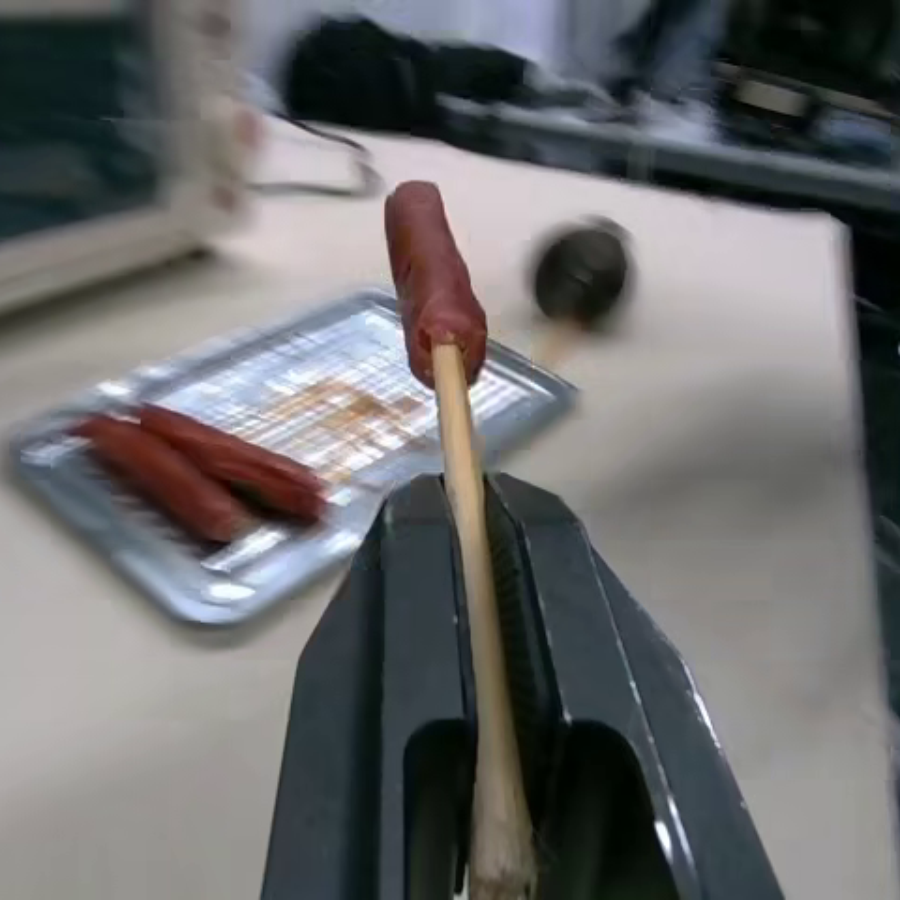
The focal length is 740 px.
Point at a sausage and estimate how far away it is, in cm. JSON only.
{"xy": [432, 282], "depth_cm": 13.9}
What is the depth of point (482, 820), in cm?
6.6
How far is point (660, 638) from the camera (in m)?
0.07
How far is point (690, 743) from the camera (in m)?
0.06
